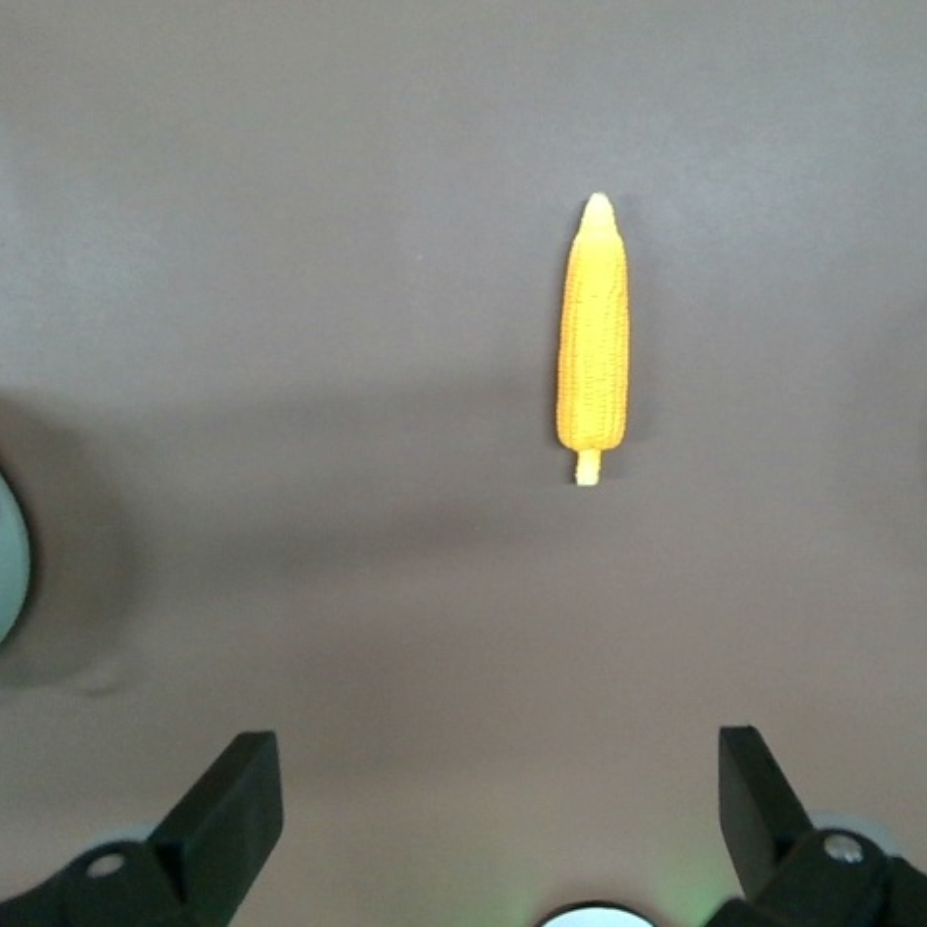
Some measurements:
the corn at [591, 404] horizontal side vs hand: right
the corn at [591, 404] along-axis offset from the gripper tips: 37.8 centimetres
